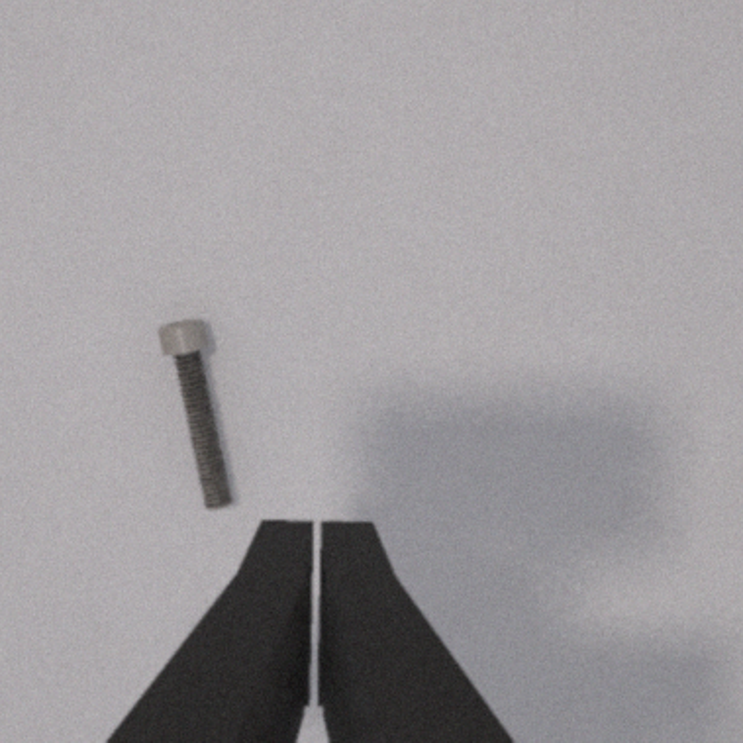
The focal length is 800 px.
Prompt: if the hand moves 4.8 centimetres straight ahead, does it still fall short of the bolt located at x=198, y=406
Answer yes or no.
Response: Yes.

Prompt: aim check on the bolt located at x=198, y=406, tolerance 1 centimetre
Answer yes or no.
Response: No.

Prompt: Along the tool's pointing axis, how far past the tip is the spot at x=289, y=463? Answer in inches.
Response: About 3.4 inches.

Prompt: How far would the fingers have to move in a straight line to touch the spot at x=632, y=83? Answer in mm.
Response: Close to 151 millimetres.

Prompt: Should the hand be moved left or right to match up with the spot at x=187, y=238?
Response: I'd say left.

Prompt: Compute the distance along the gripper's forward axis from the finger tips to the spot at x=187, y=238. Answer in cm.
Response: Approx. 8.9 centimetres.

